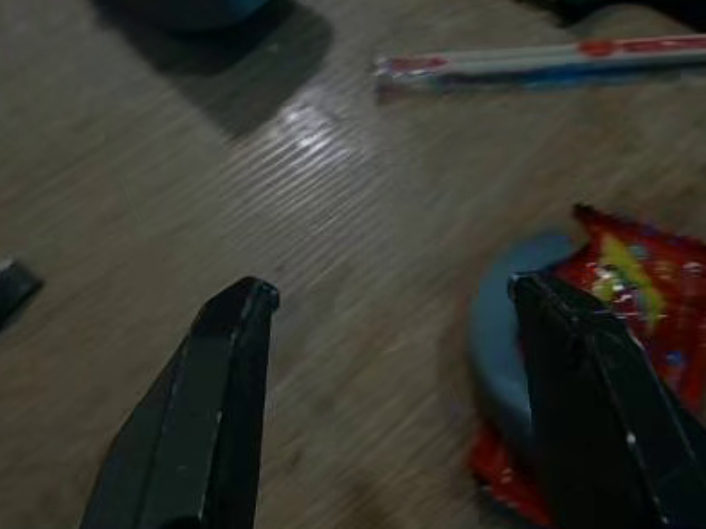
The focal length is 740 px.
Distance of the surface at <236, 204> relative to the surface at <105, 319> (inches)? 1.9 inches
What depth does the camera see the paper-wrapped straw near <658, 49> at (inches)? 9.1 inches
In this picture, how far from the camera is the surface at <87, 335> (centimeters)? 19.4 centimeters
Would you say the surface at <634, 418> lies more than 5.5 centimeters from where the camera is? yep
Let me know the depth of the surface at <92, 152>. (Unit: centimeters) 23.5 centimeters
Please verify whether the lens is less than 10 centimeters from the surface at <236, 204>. nope
